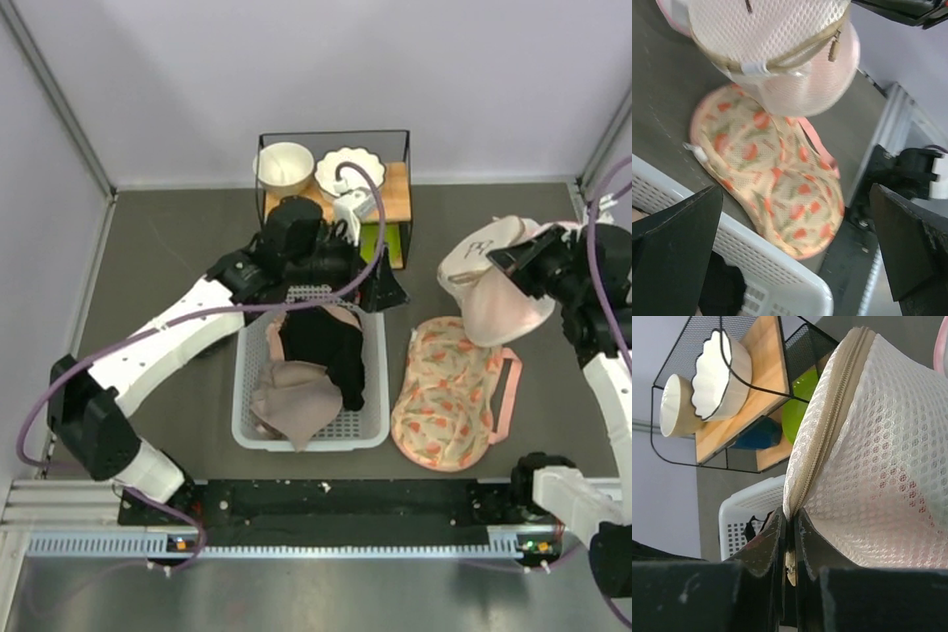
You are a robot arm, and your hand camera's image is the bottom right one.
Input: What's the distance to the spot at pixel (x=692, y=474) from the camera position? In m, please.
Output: ~0.981 m
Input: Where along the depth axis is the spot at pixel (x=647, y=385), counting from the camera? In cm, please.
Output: ~72.9 cm
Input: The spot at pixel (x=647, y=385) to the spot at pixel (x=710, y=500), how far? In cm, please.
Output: ~37.9 cm
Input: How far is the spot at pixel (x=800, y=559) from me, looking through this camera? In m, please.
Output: ~0.076 m
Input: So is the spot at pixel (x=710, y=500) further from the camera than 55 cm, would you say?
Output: yes
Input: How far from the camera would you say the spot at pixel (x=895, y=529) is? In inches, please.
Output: ~6.0 in
